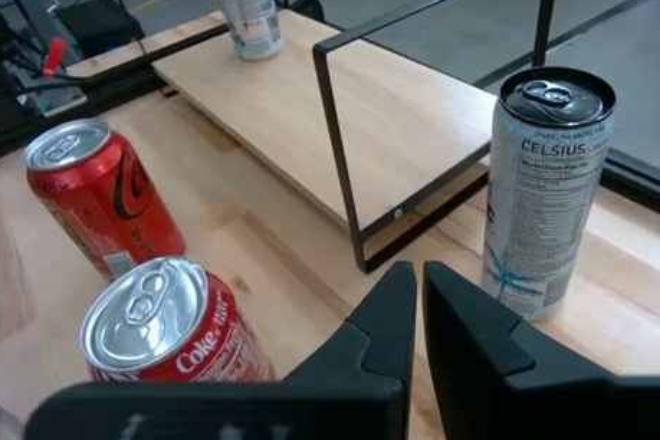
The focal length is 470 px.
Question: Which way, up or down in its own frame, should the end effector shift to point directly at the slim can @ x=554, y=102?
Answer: up

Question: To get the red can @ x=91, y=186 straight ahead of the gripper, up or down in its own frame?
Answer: down

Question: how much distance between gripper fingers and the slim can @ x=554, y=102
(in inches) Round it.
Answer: 6 inches

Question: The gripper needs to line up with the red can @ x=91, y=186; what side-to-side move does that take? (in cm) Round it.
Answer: left 19 centimeters

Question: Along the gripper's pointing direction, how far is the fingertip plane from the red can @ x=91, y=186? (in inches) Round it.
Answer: 7 inches

